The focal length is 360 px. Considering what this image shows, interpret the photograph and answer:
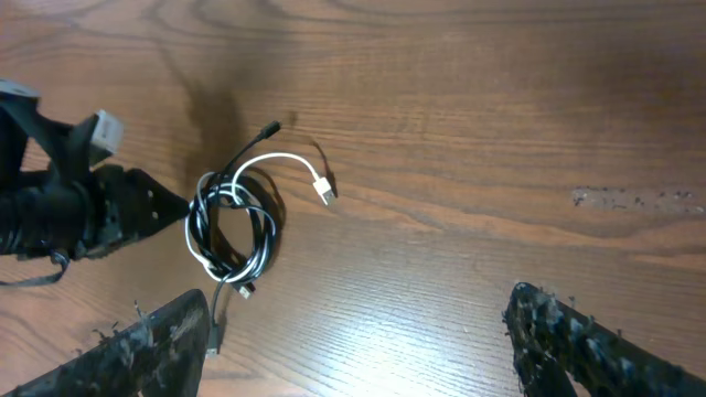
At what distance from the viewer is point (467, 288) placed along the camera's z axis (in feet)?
1.015

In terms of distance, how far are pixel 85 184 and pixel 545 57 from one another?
40.6cm

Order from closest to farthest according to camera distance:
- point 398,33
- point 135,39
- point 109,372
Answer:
point 109,372 → point 398,33 → point 135,39

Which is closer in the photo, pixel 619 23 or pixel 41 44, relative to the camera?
pixel 619 23

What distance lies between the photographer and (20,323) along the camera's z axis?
21.96 inches

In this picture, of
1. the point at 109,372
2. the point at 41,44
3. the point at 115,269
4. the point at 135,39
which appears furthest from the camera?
the point at 41,44

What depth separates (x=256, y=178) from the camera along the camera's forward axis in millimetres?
408

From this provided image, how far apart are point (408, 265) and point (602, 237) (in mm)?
156

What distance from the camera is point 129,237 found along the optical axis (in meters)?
0.307

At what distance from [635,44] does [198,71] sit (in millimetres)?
462

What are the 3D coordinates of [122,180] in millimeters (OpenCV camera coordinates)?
(-198, -14, 311)

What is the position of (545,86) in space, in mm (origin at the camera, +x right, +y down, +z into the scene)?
(166, -94, 301)

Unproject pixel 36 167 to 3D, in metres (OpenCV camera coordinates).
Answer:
(-0.511, -0.049, 0.580)

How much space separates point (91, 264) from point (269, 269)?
12.03 inches

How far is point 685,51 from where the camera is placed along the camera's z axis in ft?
0.875

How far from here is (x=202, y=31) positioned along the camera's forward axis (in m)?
0.466

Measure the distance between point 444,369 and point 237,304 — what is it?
229mm

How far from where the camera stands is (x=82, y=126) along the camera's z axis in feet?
1.032

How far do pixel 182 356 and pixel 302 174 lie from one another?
312mm

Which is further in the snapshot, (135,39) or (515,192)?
(135,39)

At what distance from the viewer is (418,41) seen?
34.9 centimetres

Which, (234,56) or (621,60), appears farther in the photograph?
(234,56)

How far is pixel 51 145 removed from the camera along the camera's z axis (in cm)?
28.8
